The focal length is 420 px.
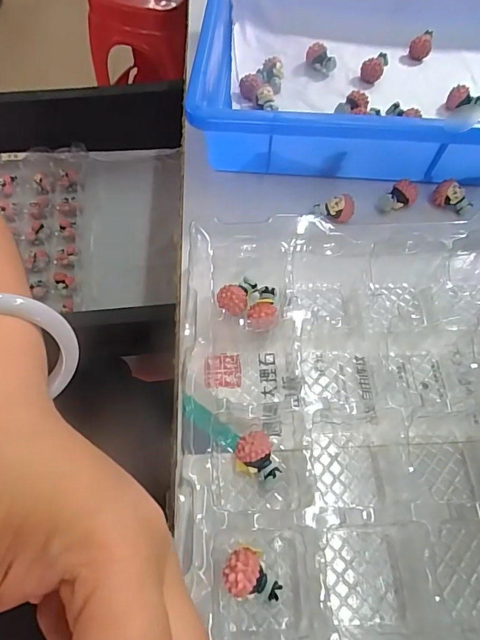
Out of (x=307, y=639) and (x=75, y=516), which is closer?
(x=75, y=516)

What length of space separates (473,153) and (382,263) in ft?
0.343

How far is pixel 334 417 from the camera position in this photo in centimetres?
24.4

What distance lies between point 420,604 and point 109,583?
0.601 feet

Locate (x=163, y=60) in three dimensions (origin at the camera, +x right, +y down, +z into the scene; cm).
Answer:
(-21.2, -71.6, 115.4)

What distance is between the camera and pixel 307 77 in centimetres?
39.6

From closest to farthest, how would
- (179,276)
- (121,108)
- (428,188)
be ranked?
(179,276) → (428,188) → (121,108)

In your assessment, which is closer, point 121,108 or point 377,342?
point 377,342

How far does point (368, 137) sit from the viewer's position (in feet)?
0.939

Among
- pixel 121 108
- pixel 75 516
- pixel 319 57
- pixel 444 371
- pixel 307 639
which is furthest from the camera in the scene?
pixel 121 108

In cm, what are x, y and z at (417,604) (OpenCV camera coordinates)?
(8.5, 13.7, 20.1)

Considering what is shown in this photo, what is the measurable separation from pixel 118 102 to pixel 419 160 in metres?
0.524

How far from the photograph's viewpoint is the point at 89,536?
0.090 m

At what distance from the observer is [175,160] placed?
0.740 m

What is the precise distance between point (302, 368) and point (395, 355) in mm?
60

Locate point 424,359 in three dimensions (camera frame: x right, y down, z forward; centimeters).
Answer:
(11.7, 2.5, 26.5)

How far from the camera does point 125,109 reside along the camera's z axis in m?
0.665

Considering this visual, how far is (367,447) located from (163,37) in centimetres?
120.7

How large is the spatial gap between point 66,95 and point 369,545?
708 mm

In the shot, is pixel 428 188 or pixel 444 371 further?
pixel 428 188

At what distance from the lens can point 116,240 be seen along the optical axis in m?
0.669

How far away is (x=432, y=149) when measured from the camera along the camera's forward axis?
0.975 ft

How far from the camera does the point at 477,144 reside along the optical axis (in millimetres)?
292
